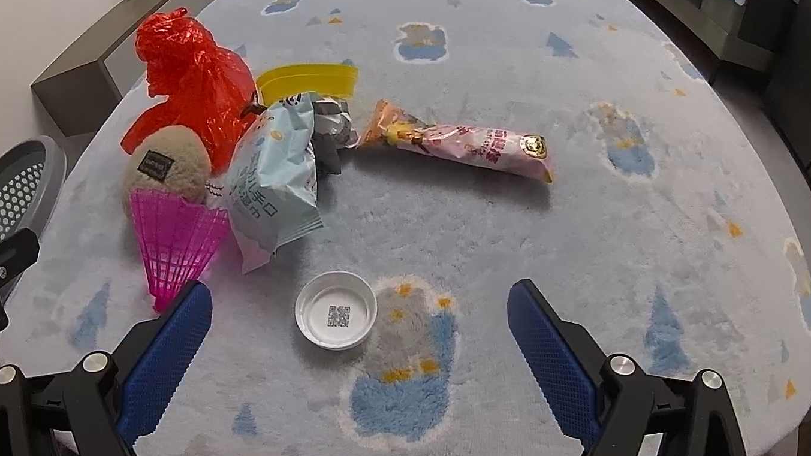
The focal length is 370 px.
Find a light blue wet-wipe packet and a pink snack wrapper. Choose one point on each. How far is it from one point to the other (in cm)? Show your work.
Light blue wet-wipe packet: at (269, 180), depth ~ 17.6 cm
Pink snack wrapper: at (489, 148), depth ~ 21.4 cm
Difference in the image plane ~ 12.4 cm
Depth difference = 21.4 - 17.6 = 3.8 cm
Distance = sqrt(difference in the image plane**2 + depth difference**2) = sqrt(12.4**2 + 3.8**2) = 13.0 cm
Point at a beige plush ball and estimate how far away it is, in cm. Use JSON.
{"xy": [169, 162], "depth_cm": 21.2}
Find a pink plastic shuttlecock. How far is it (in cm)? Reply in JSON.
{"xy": [179, 235], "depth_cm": 17.3}
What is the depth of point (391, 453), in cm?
13.4
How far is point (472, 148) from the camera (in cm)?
21.7
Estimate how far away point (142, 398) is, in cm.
6.3
